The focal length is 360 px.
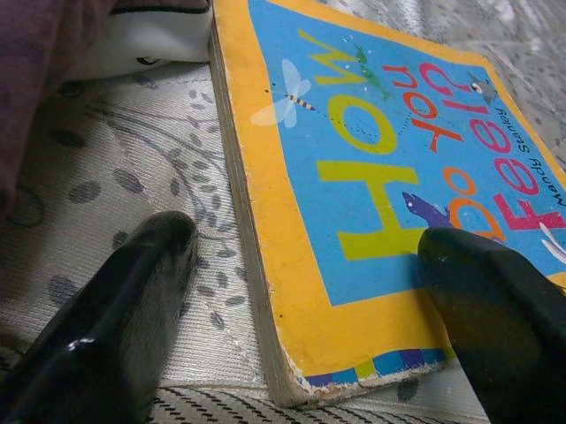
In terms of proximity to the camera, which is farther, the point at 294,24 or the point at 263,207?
the point at 294,24

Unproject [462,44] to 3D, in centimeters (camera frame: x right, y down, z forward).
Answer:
(12.2, -11.2, 24.2)

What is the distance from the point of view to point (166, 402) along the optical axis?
7.8 centimetres

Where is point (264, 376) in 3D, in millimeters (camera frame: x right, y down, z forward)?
(-5, 42, 90)

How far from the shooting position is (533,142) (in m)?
0.202

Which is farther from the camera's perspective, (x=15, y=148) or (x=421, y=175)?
(x=421, y=175)

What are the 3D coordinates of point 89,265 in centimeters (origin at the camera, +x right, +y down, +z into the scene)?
(-4.7, 1.4, 8.8)

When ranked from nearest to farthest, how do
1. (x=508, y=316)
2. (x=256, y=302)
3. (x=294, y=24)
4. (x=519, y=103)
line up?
(x=508, y=316) < (x=256, y=302) < (x=294, y=24) < (x=519, y=103)

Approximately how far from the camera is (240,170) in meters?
0.109

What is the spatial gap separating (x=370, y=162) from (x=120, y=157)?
83 mm

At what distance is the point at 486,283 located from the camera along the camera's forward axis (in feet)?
0.231

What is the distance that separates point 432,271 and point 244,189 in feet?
0.184

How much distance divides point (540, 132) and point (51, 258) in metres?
0.252

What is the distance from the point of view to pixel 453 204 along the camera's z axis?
13.8 centimetres

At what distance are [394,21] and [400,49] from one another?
0.104ft

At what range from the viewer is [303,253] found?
0.098 metres

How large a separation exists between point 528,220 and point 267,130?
0.402ft

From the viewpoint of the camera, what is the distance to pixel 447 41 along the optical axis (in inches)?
9.17

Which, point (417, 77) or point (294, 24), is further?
point (417, 77)

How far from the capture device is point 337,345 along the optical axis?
0.287 feet

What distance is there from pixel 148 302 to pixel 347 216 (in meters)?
0.065

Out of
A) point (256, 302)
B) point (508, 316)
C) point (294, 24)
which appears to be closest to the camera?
point (508, 316)

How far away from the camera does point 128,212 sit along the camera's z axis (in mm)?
100
